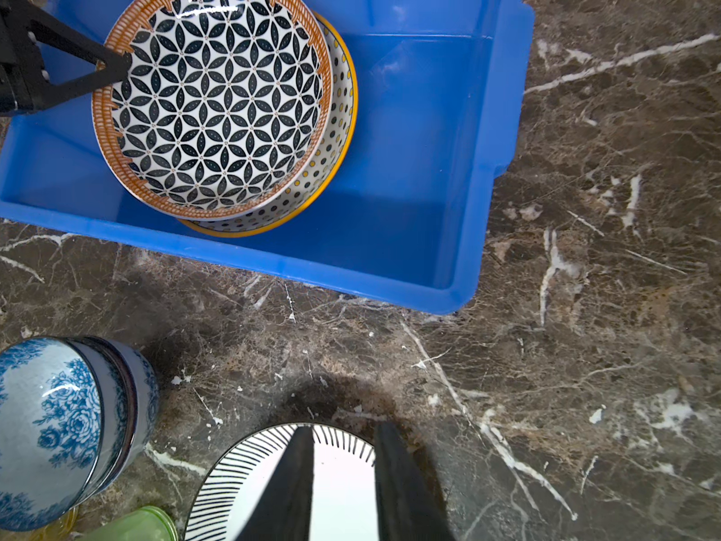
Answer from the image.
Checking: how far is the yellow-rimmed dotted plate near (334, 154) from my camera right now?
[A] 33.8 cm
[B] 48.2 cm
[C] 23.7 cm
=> C
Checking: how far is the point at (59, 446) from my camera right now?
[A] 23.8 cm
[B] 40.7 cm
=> A
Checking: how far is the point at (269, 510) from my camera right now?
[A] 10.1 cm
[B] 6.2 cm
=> B
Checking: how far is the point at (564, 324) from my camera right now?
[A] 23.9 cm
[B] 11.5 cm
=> A
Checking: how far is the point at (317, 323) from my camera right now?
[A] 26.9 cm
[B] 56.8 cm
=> A
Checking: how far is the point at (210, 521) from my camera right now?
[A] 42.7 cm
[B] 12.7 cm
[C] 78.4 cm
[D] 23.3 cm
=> D
